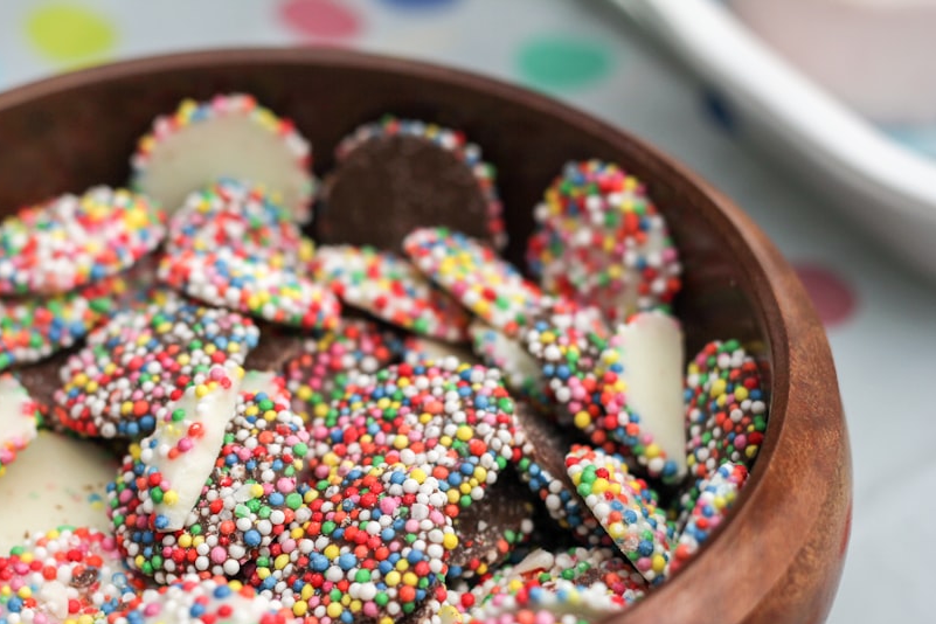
the dark chocolate disc at x=400, y=194 real-world length (cm) = 2.9
camera depth of the dark chocolate disc at x=400, y=194 (cm) = 33.3
the white chocolate disc at x=224, y=156 longest visible dimension (cm) = 3.0
the white chocolate disc at x=224, y=156 to the dark chocolate disc at x=400, y=194 straight line (cm) = 3.2
